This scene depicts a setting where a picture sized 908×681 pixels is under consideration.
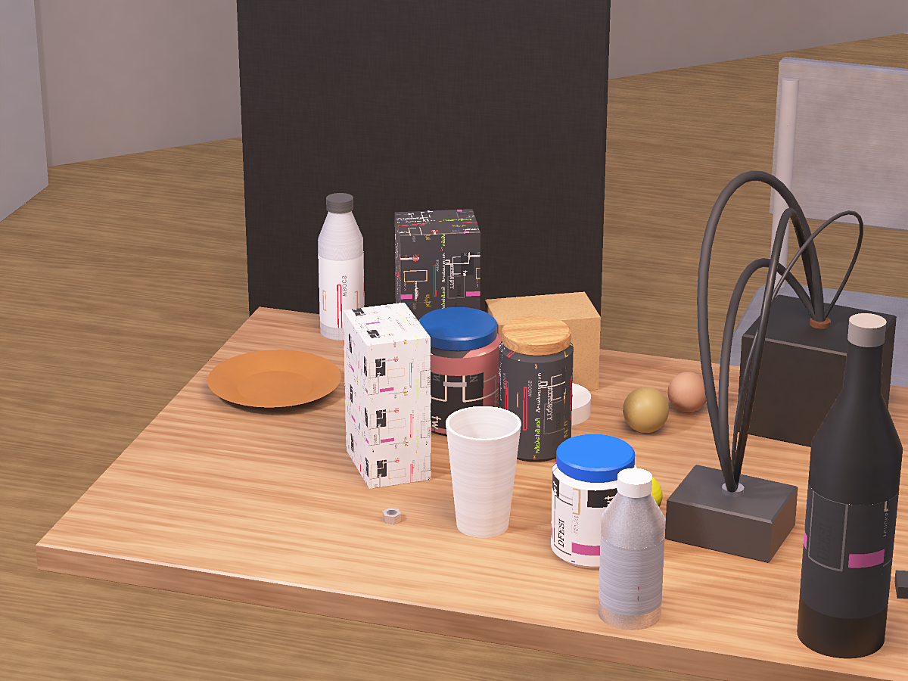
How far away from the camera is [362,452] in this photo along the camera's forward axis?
7.198 ft

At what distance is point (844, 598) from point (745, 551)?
0.187 m

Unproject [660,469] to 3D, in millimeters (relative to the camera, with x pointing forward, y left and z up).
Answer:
(2226, -207, -129)

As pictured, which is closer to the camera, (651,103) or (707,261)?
(707,261)

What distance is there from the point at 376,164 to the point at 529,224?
32.6cm

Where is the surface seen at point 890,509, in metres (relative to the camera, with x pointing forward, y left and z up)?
(1.864, -0.365, -0.142)

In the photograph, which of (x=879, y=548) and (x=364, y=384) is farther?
(x=364, y=384)

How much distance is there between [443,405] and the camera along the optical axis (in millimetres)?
2271

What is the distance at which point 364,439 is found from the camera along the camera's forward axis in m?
2.181

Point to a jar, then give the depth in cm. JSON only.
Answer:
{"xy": [461, 362], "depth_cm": 224.8}

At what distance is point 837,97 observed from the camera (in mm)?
3553

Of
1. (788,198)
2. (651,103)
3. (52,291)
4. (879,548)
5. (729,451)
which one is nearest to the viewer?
(879,548)

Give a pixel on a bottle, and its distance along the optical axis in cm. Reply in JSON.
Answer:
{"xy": [632, 555], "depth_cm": 192.1}

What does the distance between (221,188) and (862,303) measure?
2.184 metres

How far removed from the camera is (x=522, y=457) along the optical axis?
7.329 feet

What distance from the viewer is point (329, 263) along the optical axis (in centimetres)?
247.2

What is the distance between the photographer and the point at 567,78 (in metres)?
4.196

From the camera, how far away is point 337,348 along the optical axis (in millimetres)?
2487

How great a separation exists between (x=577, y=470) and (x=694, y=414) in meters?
0.362
